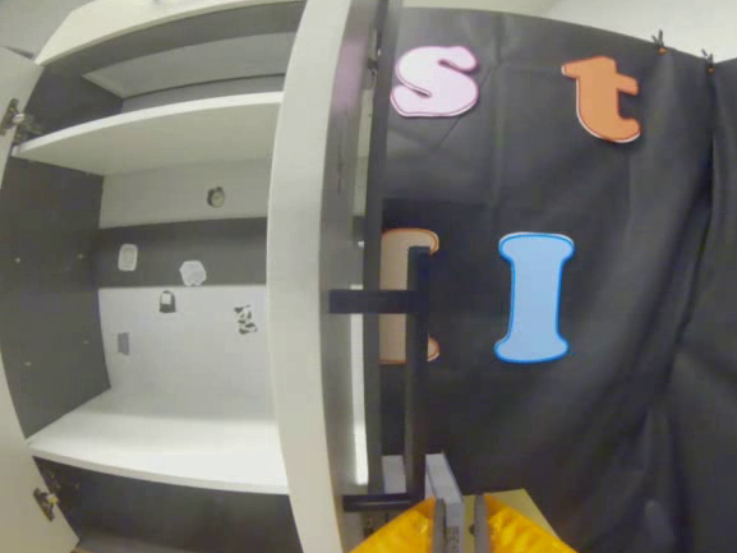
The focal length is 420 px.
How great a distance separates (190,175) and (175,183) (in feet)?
0.093

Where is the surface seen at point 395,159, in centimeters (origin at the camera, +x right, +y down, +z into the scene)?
(4.1, -24.4, 72.6)

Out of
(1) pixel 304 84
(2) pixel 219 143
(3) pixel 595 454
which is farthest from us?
(3) pixel 595 454

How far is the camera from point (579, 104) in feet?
2.287

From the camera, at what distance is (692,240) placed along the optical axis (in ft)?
2.104

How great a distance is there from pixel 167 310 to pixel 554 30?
3.363 ft

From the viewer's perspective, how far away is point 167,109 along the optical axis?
1.143 ft

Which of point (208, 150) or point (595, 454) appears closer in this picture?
point (208, 150)

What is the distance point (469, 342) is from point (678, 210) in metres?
0.522

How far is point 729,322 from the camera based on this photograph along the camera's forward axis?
543 millimetres

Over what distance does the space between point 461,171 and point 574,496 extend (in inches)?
32.36

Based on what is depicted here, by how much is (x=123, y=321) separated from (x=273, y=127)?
42.2cm

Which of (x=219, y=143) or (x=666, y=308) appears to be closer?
(x=219, y=143)

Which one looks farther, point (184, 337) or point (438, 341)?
point (438, 341)

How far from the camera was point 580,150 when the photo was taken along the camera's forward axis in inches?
27.72

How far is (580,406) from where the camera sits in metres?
0.681

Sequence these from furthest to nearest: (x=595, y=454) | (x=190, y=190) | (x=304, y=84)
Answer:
(x=595, y=454) > (x=190, y=190) > (x=304, y=84)

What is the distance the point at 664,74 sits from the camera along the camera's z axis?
0.667m

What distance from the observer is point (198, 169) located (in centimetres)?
56.8

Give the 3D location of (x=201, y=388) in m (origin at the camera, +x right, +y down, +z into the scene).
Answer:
(-0.274, 0.189, 0.597)

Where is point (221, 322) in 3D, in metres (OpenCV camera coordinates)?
(-0.225, 0.071, 0.596)

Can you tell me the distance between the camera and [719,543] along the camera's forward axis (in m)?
0.403

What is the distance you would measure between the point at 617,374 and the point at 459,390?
320mm
